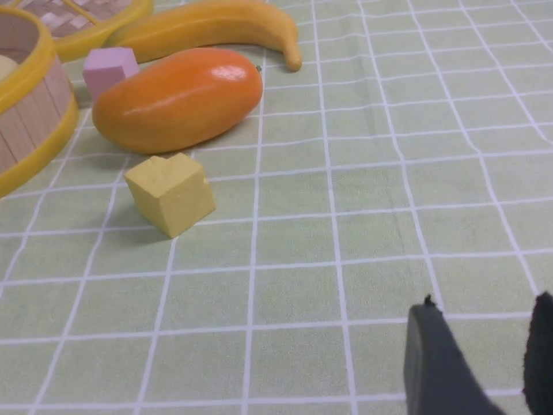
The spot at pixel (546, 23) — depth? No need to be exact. about 477 millimeters
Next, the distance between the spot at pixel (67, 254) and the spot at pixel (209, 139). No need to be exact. about 134 millimeters
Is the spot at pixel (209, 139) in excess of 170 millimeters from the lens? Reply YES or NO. YES
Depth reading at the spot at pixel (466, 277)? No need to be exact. about 279 millimeters
